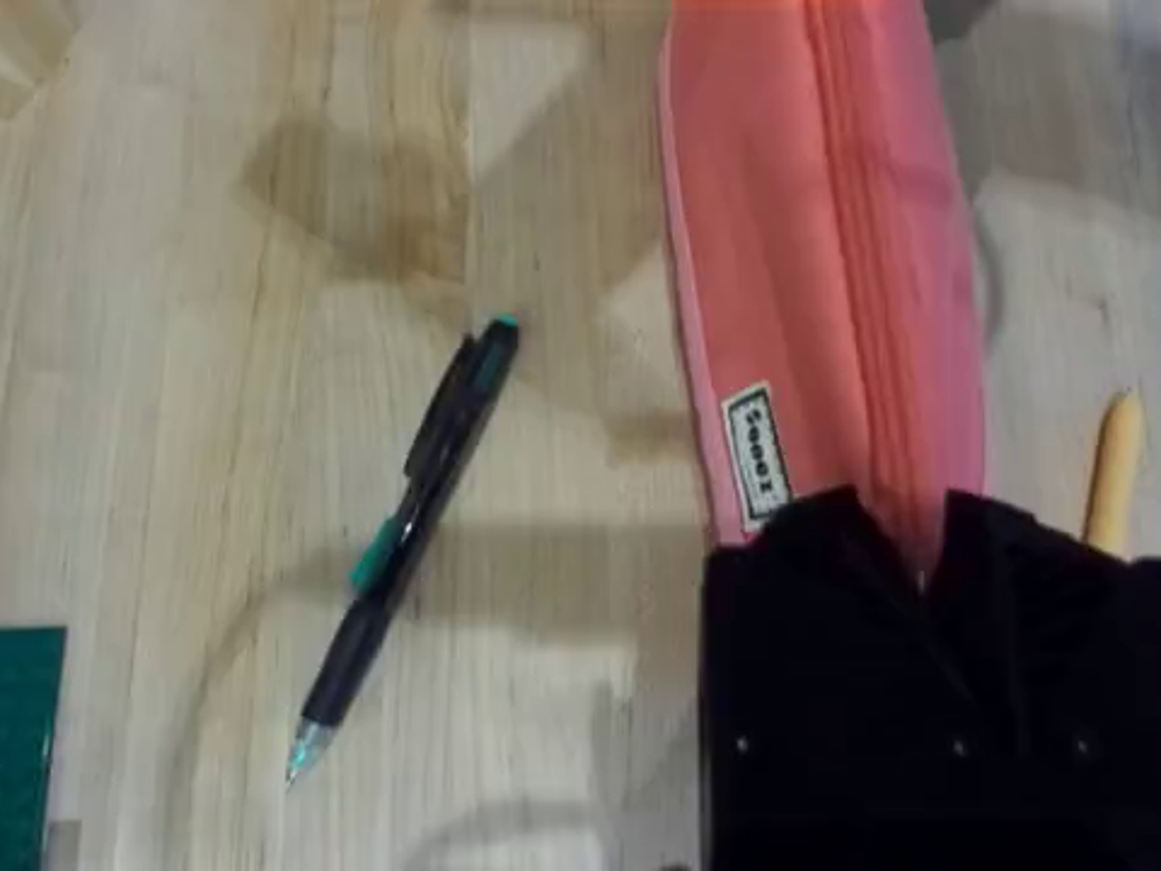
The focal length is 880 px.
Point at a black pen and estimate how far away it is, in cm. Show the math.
Pixel: (402, 545)
Edges: (285, 778), (504, 317)
Size in pixels = √((504 - 285)² + (778 - 317)²) = 510 px
Real size ≈ 14.7 cm
Distance = focal length · real size / size in pixels = 880 · 14.7 / 510 = 25.4 cm
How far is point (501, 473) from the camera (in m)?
0.27
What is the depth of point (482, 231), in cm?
28.7
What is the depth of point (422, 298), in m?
0.28
